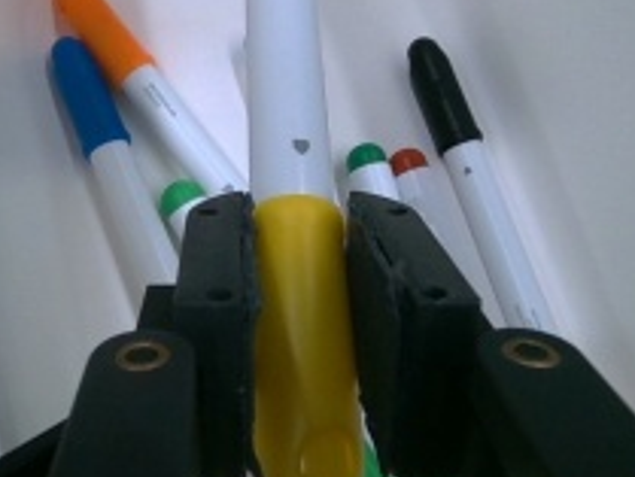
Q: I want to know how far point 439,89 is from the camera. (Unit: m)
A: 0.253 m.
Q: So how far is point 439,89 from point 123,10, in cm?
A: 12.6 cm.
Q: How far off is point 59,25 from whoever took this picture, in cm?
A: 23.5 cm.
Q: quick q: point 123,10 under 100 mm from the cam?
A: No.
